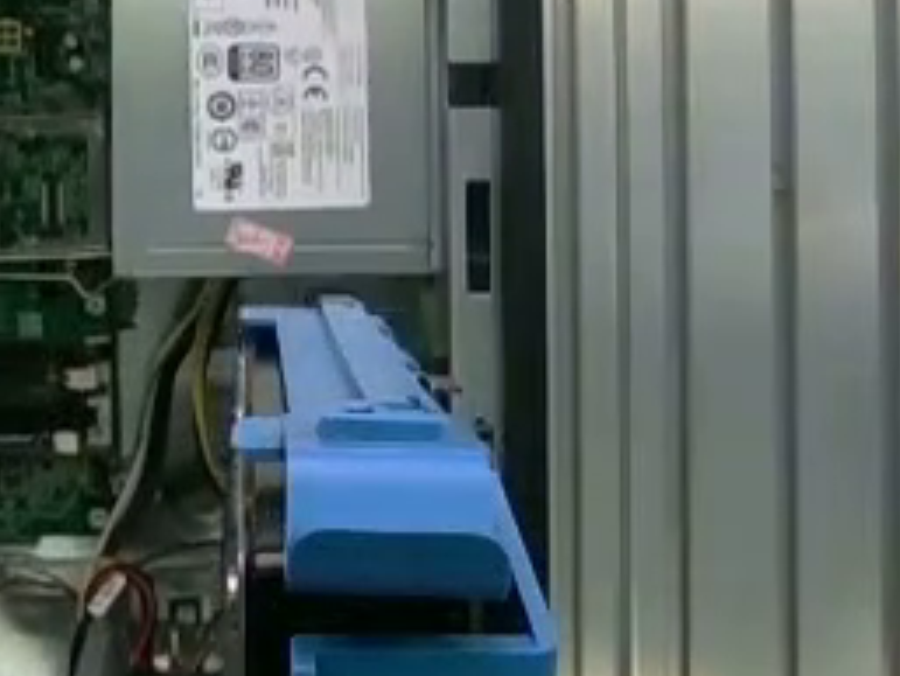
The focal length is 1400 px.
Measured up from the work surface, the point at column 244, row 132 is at 0.162m.
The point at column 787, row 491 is 0.000m above the work surface.
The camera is 0.497m above the work surface.
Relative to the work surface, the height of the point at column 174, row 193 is 0.162m.
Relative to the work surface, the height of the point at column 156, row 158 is 0.161m.
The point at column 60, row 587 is 0.016m above the work surface.
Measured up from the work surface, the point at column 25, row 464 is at 0.019m.
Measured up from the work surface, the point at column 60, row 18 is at 0.021m.
